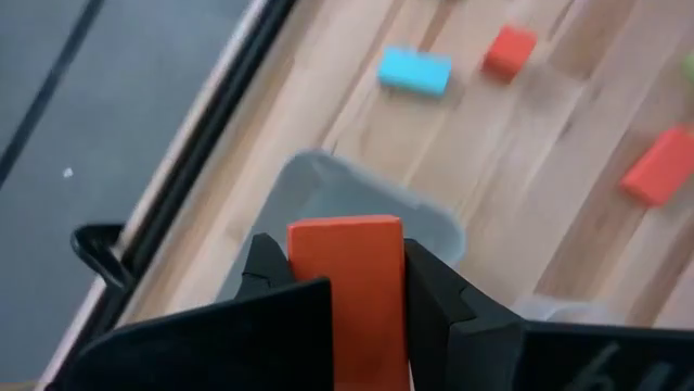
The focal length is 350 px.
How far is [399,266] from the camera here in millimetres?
86

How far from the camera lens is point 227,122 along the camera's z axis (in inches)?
13.64

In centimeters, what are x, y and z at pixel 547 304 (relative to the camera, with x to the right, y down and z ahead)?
(16.2, 8.7, 28.5)

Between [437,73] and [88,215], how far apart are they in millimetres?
1556

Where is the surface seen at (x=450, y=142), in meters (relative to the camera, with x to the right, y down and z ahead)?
(0.090, -0.050, 0.312)

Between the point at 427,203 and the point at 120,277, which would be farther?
the point at 120,277

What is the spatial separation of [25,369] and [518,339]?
1.982m

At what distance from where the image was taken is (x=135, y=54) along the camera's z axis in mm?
1393

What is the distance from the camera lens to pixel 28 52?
148.4 cm

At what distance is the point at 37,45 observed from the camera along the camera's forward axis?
1.480 metres

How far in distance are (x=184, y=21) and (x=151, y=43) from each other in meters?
0.165

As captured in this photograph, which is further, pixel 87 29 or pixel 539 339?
pixel 87 29

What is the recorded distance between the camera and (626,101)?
0.932 ft

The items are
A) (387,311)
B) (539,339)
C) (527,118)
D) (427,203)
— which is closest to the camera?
(539,339)

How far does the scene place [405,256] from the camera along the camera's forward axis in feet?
0.295

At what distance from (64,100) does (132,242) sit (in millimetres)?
1529

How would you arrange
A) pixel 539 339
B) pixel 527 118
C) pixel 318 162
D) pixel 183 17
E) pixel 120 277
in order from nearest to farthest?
pixel 539 339
pixel 318 162
pixel 527 118
pixel 120 277
pixel 183 17

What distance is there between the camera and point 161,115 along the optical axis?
135.3 centimetres

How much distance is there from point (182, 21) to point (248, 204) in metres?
1.361

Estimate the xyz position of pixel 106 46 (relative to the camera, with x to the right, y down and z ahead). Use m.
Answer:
(-0.991, -0.621, 1.418)

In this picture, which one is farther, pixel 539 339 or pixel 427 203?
pixel 427 203

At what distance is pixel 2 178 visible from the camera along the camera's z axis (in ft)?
4.785

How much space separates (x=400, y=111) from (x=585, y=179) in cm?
16.6
